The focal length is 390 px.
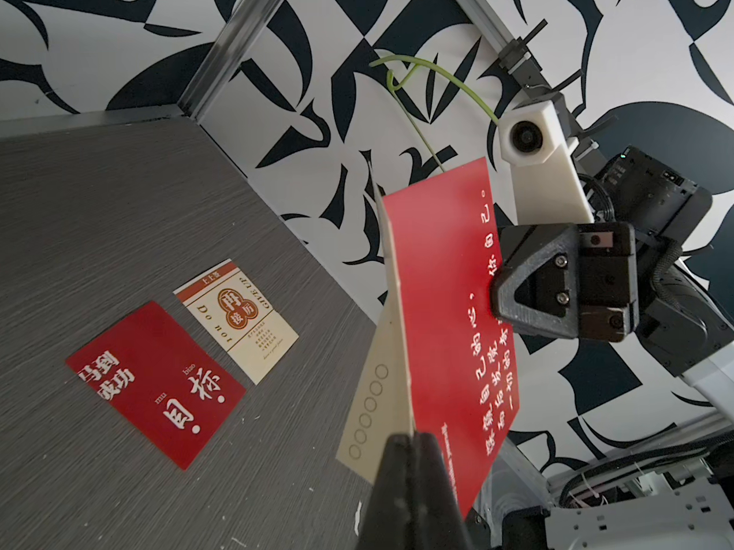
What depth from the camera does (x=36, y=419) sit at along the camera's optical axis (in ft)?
1.139

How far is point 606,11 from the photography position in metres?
0.471

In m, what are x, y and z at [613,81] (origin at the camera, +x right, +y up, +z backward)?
(0.355, 0.261, -0.504)

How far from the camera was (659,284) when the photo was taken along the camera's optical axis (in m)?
0.271

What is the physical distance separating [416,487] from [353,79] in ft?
2.145

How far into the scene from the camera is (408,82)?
60.7cm

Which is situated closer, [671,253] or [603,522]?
[671,253]

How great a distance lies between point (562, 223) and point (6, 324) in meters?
0.449

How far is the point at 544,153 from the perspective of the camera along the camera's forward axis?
0.707 feet

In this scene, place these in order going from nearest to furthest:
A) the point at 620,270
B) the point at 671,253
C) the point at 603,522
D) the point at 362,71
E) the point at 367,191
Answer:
1. the point at 620,270
2. the point at 671,253
3. the point at 603,522
4. the point at 362,71
5. the point at 367,191

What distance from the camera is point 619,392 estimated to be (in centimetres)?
72.5

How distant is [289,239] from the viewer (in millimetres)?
694

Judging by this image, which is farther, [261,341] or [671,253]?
[261,341]

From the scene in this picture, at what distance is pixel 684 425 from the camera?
0.710 meters

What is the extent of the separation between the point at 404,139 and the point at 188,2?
0.359m

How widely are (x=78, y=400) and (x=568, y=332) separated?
1.315 feet

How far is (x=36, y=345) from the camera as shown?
37.1cm

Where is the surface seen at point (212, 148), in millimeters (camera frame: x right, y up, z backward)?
(-261, 207, -678)

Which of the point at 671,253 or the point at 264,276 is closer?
the point at 671,253

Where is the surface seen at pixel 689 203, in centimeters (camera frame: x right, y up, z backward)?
(23.3, 4.8, -25.4)

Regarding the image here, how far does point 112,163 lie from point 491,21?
54.5 centimetres

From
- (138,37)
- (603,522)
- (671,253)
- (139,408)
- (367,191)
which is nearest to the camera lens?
(671,253)

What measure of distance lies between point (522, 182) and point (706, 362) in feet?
0.721
